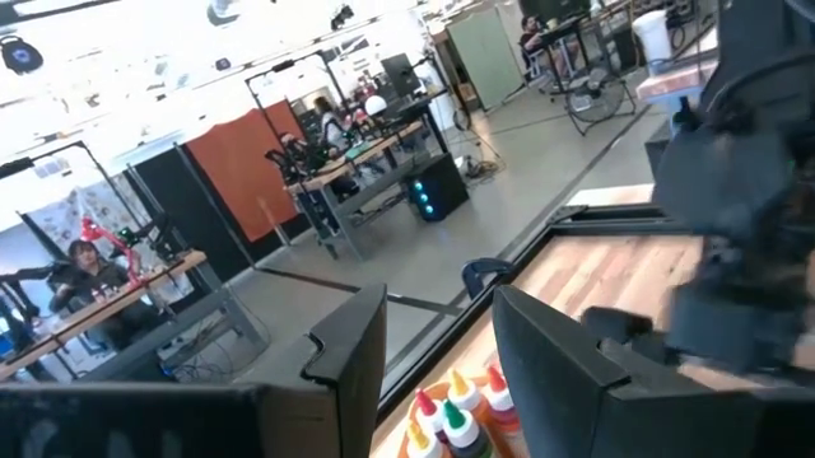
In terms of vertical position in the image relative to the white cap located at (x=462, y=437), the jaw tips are further up.
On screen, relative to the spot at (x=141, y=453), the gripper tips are higher.
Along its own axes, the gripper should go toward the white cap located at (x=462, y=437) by 1.3 inches right and 8.9 inches down.
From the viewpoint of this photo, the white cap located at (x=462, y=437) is 13.7 inches away.
